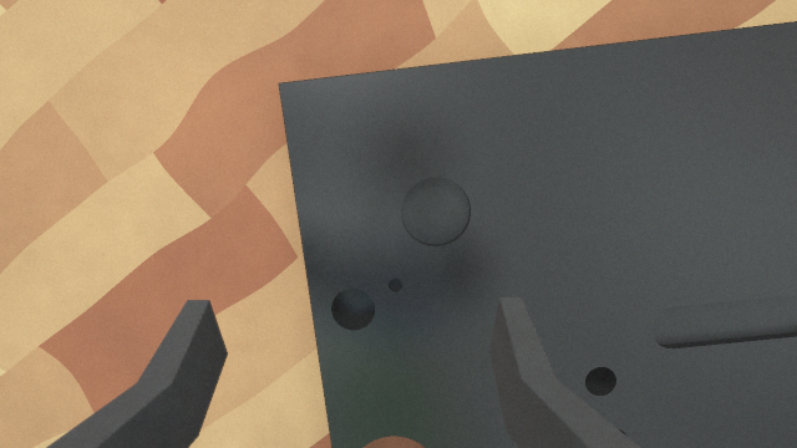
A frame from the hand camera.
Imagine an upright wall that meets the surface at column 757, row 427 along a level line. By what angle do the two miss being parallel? Approximately 90 deg
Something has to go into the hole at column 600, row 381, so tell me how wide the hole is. Approximately 0.5 inches
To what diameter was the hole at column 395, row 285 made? Approximately 0.2 inches
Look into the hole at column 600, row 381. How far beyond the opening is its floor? Approximately 0.5 inches
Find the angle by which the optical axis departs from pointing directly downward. Approximately 9 deg
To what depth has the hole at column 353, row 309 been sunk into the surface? Approximately 0.5 inches
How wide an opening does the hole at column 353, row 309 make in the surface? Approximately 0.7 inches
